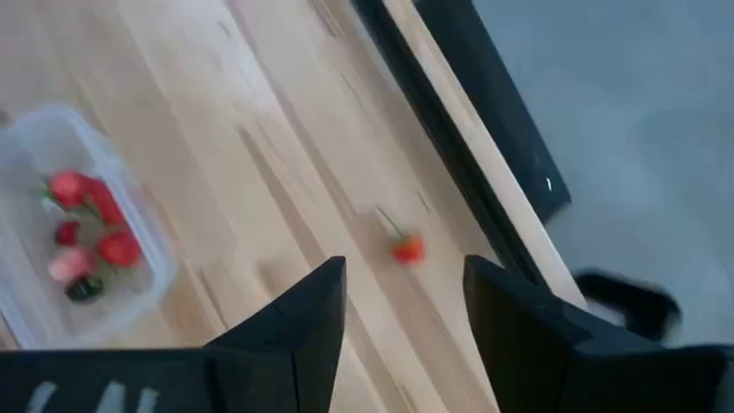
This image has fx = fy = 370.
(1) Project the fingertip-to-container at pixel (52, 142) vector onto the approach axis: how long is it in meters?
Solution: about 0.212 m
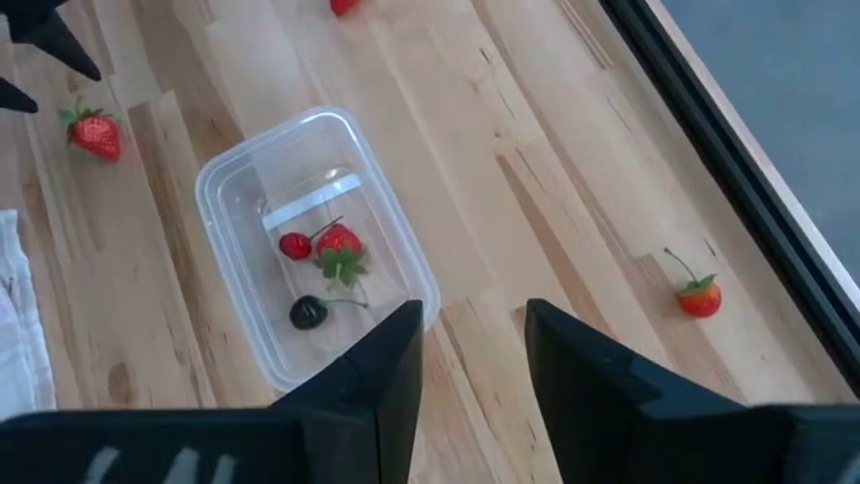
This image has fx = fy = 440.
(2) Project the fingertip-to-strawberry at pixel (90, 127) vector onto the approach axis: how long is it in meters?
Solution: about 0.261 m
